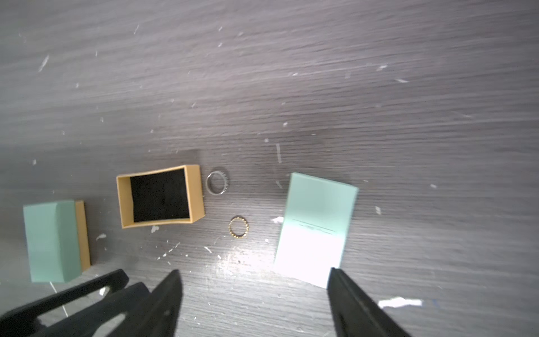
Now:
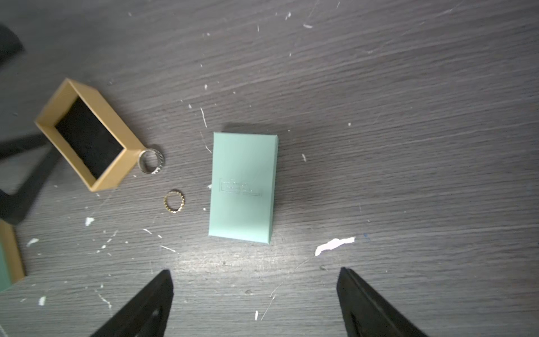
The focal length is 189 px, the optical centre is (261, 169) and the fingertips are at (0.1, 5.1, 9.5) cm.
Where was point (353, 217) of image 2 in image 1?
[423, 280]
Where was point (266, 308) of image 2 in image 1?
out of view
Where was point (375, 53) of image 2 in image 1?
[474, 119]
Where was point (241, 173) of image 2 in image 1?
[315, 217]
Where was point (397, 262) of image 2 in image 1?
[465, 335]
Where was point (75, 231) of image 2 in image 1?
[140, 235]
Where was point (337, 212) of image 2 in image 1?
[406, 271]
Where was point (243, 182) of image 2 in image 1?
[316, 227]
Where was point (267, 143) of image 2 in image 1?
[346, 193]
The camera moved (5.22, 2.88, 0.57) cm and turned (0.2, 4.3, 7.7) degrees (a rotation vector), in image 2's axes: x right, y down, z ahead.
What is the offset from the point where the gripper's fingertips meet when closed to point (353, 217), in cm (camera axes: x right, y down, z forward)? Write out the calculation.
Same point in image 1: (423, 280)
Lens distortion: small
With the camera's turn undone = (423, 280) rotated by (-0.2, -4.3, -7.7) degrees = (412, 254)
Disparity in x = 412 - 353 = 59 px
Pixels from centre = 412 - 261 = 151 px
Depth = (focal length * move right - pixels from centre * move ahead) / disparity = (189 * 5.22 - 151 * 0.57) / 59 = (986.58 - 86.07) / 59 = 900.51 / 59 = 15.3 cm
Right of the camera ≈ 7.5 cm
Down from the camera ≈ 3.6 cm
From the fingertips = (right, down, depth) - fingertips = (7.5, 3.6, 15.3) - (0.1, 5.1, 9.5) = (7.4, -1.5, 5.8) cm
Is that point where the fingertips would close? no
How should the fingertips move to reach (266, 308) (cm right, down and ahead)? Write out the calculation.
Same point in image 1: out of view, so can't triangulate
Depth ≈ 16.7 cm
Right of the camera ≈ 0.5 cm
Down from the camera ≈ 11.5 cm
From the fingertips = (right, down, depth) - fingertips = (0.5, 11.5, 16.7) - (0.1, 5.1, 9.5) = (0.4, 6.4, 7.2) cm
Is that point where the fingertips would close? no
